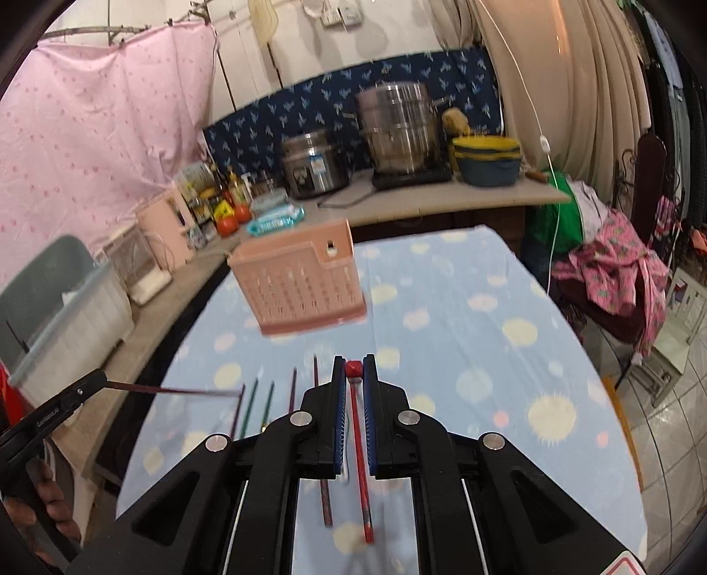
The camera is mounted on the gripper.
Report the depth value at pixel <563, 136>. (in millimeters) I'd say 799 mm.
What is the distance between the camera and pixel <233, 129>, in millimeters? About 1096 mm from the camera.
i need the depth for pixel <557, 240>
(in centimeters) It's 75.9 cm away.
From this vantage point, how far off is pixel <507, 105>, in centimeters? It's about 80.1 cm away.
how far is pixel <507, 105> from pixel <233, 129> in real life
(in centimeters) About 128.6 cm apart.
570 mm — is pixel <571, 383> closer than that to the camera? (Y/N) Y
